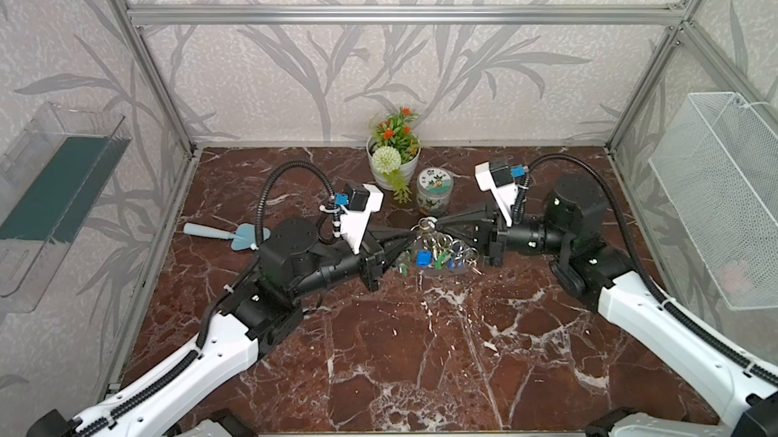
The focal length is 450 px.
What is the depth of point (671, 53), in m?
1.025
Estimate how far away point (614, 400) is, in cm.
82.1
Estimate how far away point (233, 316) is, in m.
0.542
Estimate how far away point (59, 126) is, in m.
0.796
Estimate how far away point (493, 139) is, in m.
1.290
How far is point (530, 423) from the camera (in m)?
0.795
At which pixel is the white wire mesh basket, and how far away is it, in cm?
(758, 251), 78.4 cm
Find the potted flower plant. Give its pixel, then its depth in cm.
(393, 146), 102.6 cm
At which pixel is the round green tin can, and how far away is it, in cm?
(434, 183), 104.0 cm
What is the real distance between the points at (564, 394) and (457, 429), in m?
0.213
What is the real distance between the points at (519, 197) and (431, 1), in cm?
54.9
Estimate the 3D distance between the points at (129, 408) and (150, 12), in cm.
82.3
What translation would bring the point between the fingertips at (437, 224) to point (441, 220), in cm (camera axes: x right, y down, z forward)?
0.5, -0.6, -0.7
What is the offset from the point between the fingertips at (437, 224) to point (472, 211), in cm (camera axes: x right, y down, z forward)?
5.0, -2.1, -1.8
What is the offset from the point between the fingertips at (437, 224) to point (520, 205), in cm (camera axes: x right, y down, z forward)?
10.8, -3.3, -6.0
